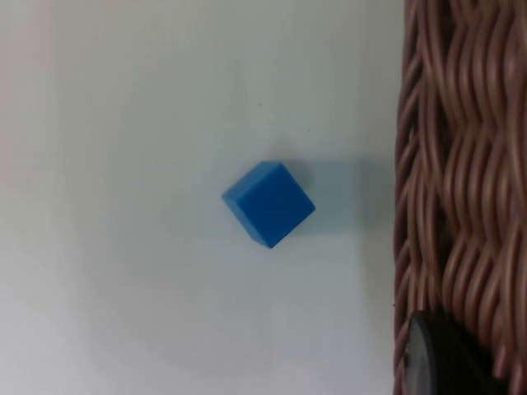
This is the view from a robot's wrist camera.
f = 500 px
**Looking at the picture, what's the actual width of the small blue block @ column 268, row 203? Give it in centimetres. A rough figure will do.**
3 centimetres

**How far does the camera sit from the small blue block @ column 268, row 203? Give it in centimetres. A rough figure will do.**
24 centimetres

